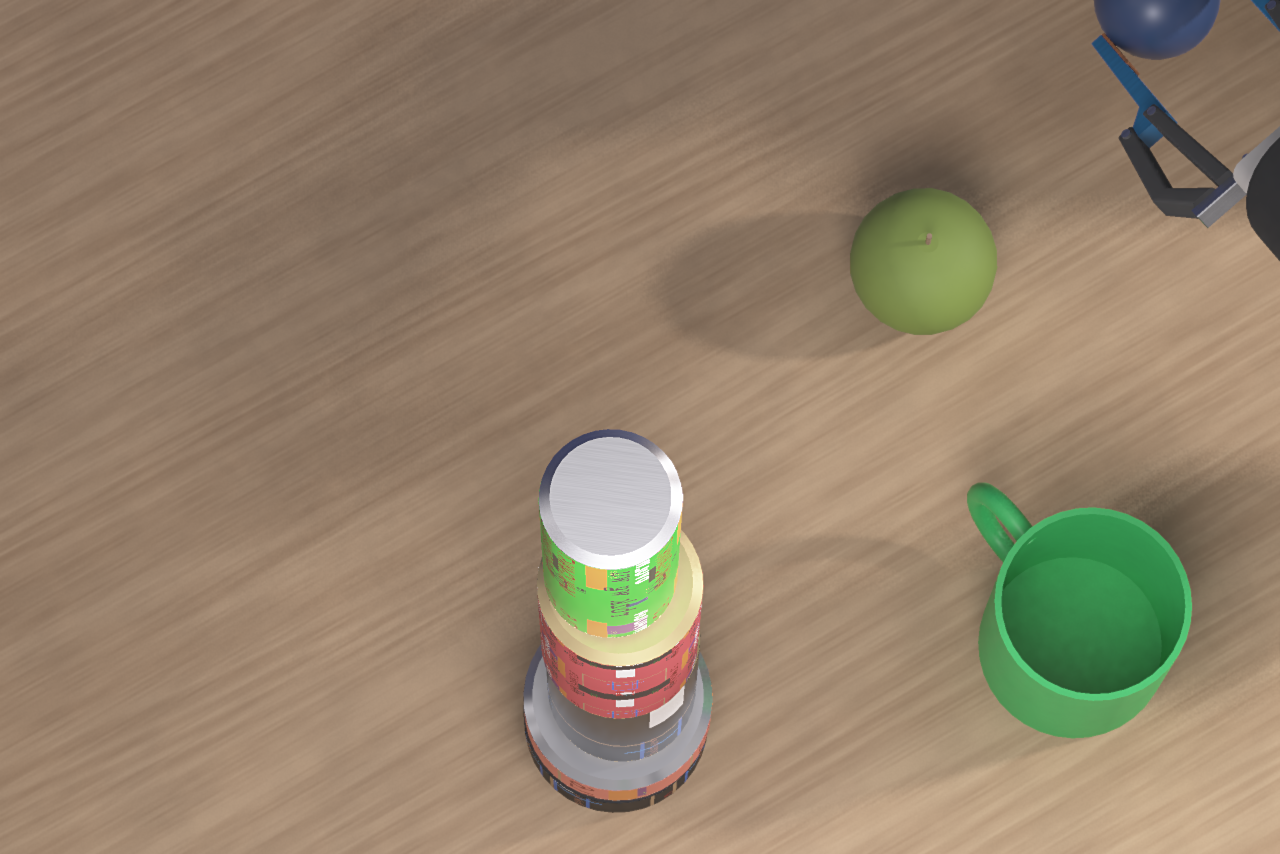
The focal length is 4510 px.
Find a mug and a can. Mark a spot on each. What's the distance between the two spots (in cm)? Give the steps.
Mug: at (1078, 615), depth ≈ 210.0 cm
Can: at (610, 532), depth ≈ 165.3 cm
Offset in the image plane ≈ 22.1 cm
Depth offset = 210.0 - 165.3 = 44.7 cm
Total distance = sqrt(offset in the image plane^2 + depth offset^2) = sqrt(22.1^2 + 44.7^2) = 49.9 cm
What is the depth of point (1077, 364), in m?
2.13
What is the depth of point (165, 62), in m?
2.17
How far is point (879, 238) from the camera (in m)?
2.09
